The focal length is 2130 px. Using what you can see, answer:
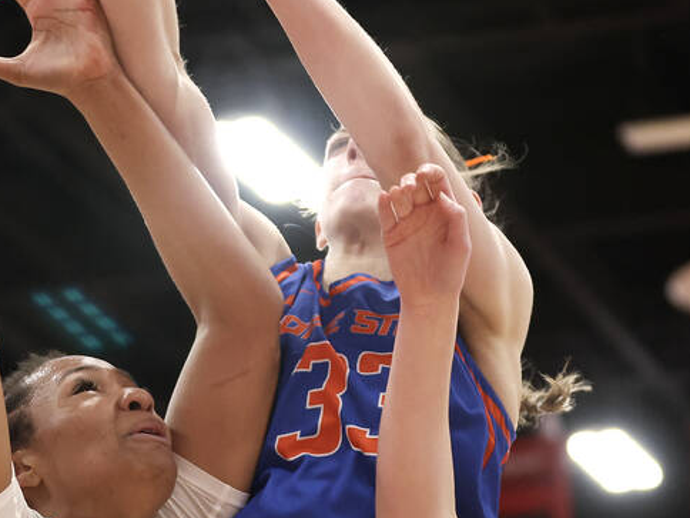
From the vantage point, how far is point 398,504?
323 centimetres

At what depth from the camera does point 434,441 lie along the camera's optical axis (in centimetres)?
321

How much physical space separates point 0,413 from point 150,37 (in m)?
0.86

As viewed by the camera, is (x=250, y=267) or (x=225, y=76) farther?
(x=225, y=76)

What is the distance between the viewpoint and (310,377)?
3.49m

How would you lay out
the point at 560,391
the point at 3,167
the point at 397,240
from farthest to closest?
the point at 3,167 → the point at 560,391 → the point at 397,240

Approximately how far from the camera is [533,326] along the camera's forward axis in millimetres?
12528

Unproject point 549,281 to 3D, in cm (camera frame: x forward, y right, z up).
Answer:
(1174, 111, -12)

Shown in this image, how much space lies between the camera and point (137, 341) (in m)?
12.9

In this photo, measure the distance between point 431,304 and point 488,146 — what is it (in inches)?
246

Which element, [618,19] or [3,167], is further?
[3,167]

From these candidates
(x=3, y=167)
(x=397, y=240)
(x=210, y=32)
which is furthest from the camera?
(x=3, y=167)

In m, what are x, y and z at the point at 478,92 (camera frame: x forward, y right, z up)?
(9.79, 0.60, 0.76)

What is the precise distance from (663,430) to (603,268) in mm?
3059

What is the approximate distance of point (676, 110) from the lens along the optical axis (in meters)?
9.71

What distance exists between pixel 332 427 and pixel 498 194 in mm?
6616

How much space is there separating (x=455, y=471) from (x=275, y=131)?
554 centimetres

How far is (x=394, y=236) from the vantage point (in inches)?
123

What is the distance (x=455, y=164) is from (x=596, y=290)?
8.37m

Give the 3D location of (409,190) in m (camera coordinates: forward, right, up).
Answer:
(3.08, 0.09, 0.10)

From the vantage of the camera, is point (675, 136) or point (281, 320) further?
point (675, 136)

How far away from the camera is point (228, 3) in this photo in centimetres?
870

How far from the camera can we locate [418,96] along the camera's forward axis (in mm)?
9412
